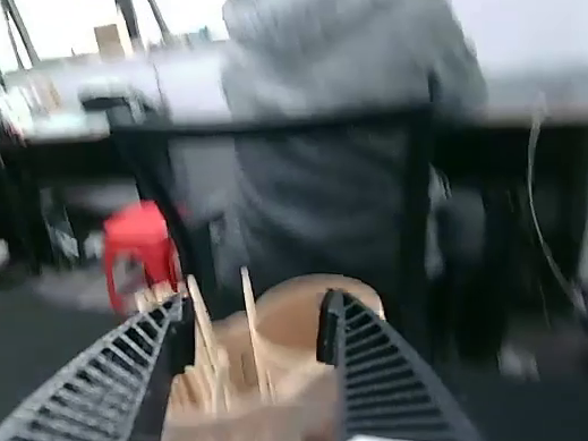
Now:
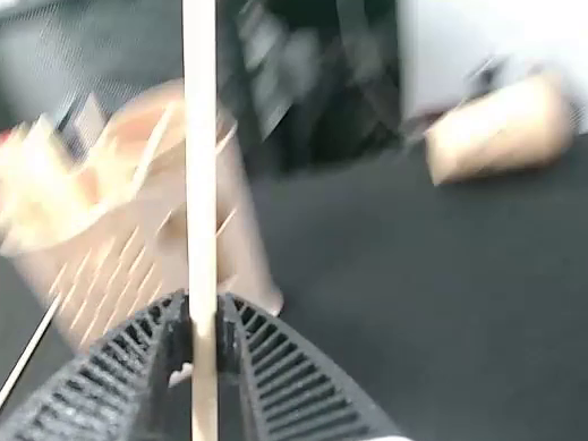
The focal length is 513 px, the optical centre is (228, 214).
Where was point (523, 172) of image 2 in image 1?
out of view
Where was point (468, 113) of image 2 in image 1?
out of view
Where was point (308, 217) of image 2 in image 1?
[477, 420]
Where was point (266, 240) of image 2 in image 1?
hidden
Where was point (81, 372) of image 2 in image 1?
on the gripper
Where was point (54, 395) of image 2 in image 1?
on the gripper
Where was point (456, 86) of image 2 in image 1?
out of view
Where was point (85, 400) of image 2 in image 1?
on the gripper
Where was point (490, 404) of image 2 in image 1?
out of view
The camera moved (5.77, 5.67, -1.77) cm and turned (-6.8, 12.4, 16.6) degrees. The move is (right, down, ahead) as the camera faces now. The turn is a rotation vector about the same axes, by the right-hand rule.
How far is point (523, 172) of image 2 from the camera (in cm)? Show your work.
In image 1: out of view, so can't triangulate
Depth by eye: about 42.0 cm
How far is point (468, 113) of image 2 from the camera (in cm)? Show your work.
In image 1: out of view, so can't triangulate
Depth by eye: about 44.7 cm
